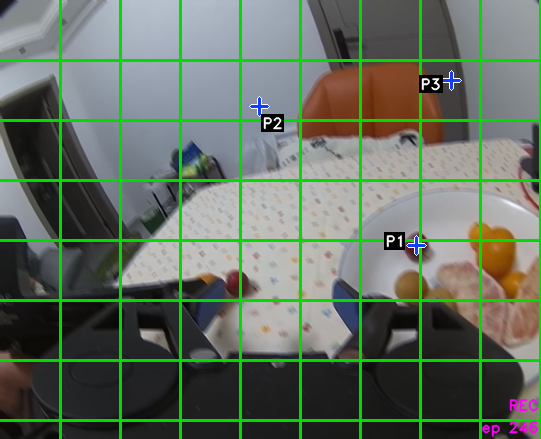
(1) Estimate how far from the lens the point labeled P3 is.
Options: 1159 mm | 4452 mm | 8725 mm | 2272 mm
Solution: 1159 mm
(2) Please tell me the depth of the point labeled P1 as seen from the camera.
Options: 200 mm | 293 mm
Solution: 200 mm
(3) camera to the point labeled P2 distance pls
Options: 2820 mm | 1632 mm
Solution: 1632 mm
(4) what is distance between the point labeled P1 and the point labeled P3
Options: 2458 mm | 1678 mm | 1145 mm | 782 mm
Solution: 1678 mm
